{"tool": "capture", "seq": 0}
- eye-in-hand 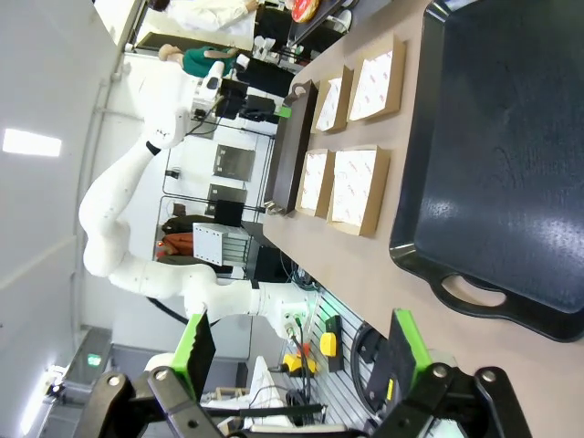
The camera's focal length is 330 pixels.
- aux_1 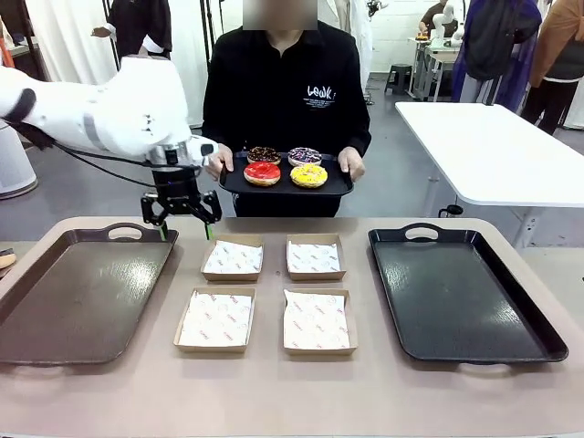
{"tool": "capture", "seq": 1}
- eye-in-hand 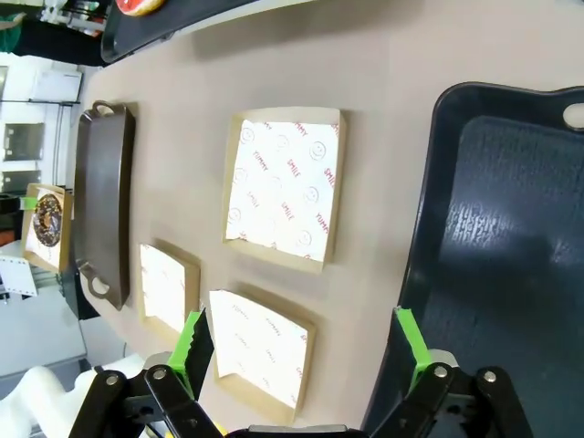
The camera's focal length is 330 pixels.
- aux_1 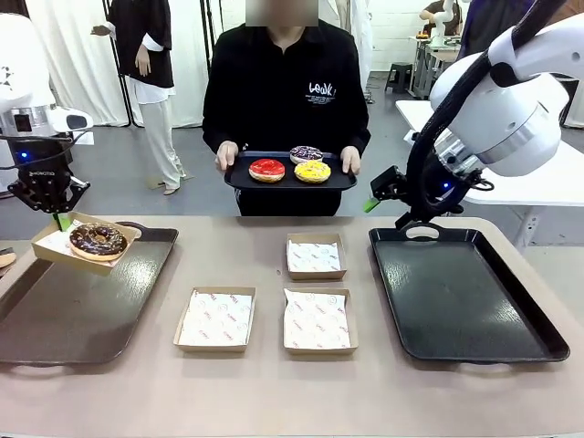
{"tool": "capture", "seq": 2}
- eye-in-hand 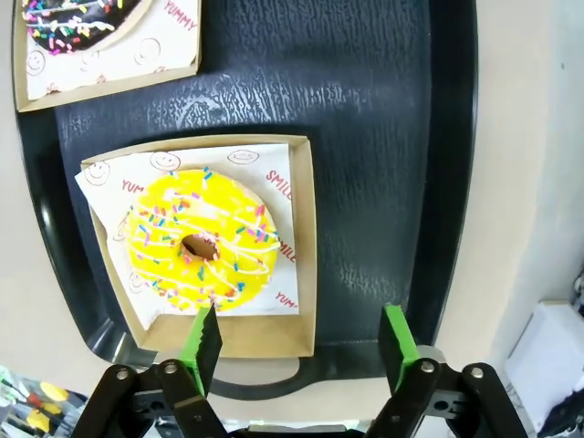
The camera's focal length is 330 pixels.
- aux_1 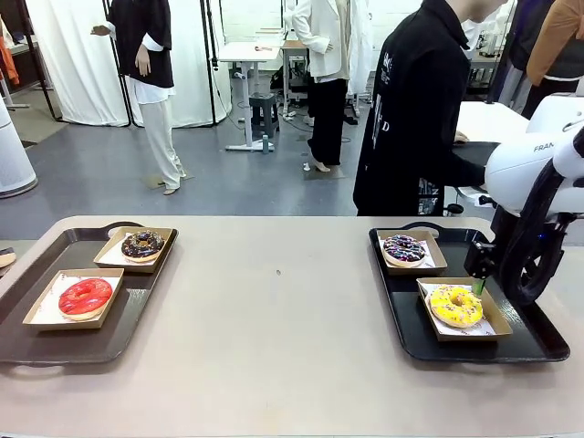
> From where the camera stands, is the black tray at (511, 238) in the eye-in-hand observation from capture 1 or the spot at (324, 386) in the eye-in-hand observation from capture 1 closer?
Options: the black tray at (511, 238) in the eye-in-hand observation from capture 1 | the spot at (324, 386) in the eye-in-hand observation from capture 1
the black tray at (511, 238) in the eye-in-hand observation from capture 1
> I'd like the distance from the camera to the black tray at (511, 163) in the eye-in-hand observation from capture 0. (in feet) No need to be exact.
1 foot
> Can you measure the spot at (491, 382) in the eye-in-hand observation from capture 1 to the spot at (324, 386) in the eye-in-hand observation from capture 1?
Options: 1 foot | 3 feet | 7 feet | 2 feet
1 foot
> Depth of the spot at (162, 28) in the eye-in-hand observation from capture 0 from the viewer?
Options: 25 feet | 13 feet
13 feet
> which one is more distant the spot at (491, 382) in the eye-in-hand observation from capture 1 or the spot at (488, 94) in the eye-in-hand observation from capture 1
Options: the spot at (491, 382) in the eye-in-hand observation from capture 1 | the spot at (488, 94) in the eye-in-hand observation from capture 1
the spot at (488, 94) in the eye-in-hand observation from capture 1
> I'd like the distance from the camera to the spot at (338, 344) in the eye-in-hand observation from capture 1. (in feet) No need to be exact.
1 foot
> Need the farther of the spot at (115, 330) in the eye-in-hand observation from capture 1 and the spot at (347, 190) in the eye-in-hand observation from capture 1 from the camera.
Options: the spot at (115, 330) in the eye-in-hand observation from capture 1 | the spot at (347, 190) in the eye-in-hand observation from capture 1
the spot at (115, 330) in the eye-in-hand observation from capture 1
